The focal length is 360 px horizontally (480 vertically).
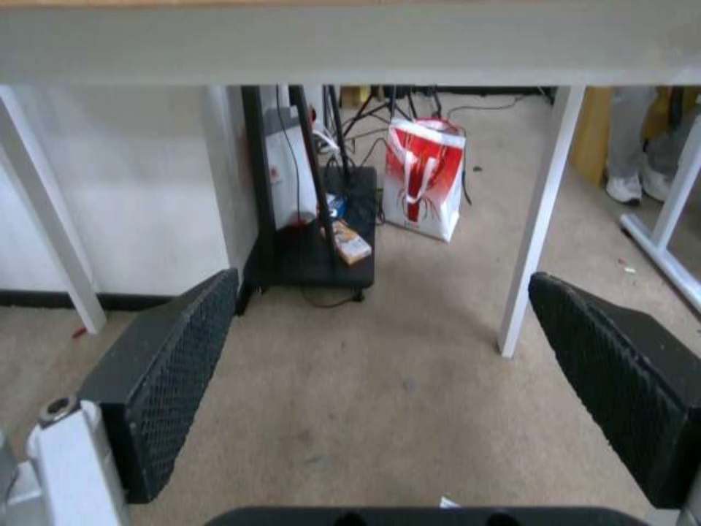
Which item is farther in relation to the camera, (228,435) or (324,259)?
(324,259)

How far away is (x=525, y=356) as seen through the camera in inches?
38.22

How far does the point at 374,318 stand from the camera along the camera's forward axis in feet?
3.538

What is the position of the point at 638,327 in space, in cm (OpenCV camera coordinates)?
(7.1, 1.1, 8.7)

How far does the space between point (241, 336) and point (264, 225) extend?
0.848 feet

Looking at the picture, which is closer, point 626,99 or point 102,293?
point 102,293

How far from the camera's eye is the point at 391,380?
36.39 inches

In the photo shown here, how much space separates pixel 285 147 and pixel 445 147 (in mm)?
546

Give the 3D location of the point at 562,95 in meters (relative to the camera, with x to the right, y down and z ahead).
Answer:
(0.402, -0.246, 0.669)

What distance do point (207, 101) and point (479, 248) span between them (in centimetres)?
98.0

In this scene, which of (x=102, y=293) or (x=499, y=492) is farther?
(x=102, y=293)

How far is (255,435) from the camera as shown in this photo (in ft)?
2.698

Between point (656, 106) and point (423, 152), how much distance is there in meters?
1.096

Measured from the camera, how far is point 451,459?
0.778 metres

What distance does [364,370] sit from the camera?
37.43 inches

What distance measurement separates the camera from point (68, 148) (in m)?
0.887

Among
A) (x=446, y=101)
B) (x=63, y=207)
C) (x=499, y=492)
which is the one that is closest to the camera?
(x=499, y=492)

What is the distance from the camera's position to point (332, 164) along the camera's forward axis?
63.37 inches

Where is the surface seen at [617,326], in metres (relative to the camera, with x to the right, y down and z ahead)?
(0.064, 0.011, 0.085)

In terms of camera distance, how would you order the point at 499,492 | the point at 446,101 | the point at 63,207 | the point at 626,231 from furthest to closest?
the point at 446,101, the point at 626,231, the point at 63,207, the point at 499,492

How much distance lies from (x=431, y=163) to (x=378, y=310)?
0.446 meters

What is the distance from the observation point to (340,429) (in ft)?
2.728

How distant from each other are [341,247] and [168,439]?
107.9 cm
